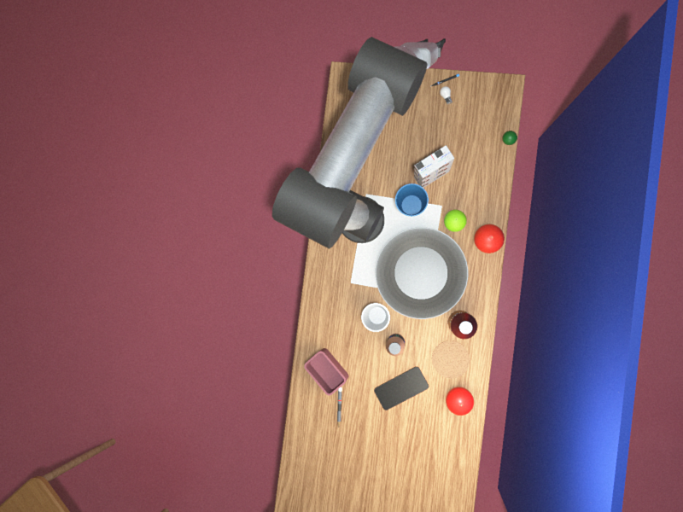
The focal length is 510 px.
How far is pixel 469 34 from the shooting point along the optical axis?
2.091 m

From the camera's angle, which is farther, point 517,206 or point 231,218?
point 231,218

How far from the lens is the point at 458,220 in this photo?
1382 mm

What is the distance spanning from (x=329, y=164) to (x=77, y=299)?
1.874 m

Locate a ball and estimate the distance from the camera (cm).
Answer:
[510,137], 138.9 cm

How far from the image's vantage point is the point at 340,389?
145.2 centimetres

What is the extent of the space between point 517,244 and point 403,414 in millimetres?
937

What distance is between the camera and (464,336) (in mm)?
1313

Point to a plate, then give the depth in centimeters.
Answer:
[421,273], 144.1 centimeters

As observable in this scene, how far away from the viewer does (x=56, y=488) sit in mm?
2255

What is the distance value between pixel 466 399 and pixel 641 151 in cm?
72.8

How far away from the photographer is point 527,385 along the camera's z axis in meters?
1.742

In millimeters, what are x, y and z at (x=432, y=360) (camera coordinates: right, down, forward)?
(255, 293, 1427)

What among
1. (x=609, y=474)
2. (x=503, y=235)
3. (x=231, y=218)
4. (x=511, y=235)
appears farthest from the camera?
(x=231, y=218)

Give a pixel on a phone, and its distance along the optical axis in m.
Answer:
(401, 388), 1.431 m

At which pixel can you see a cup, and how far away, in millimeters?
(411, 200), 1453 millimeters

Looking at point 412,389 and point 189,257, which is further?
point 189,257

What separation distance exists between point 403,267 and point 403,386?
1.103 ft

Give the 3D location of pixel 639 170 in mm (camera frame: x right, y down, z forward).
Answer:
(614, -177, 1046)

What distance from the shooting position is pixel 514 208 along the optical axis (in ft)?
6.690

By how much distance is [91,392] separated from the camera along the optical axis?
225.1 cm
